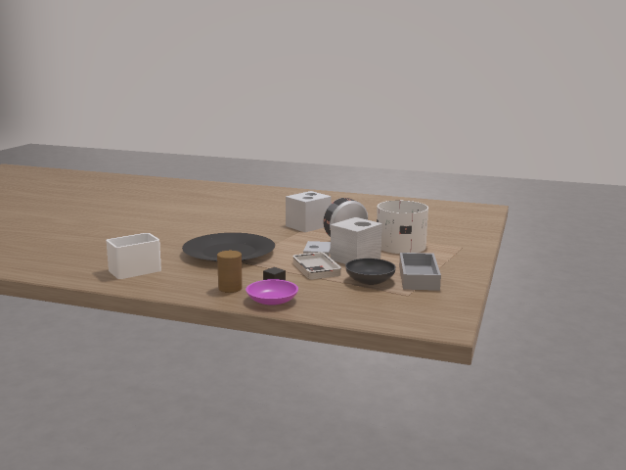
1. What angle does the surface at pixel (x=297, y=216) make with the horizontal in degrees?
90
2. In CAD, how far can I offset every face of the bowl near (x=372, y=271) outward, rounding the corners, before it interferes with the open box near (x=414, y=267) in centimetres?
1
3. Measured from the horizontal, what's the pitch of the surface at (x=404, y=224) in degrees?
90
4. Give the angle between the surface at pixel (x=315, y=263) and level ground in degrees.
1
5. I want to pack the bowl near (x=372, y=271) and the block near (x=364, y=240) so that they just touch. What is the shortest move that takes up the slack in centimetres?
3
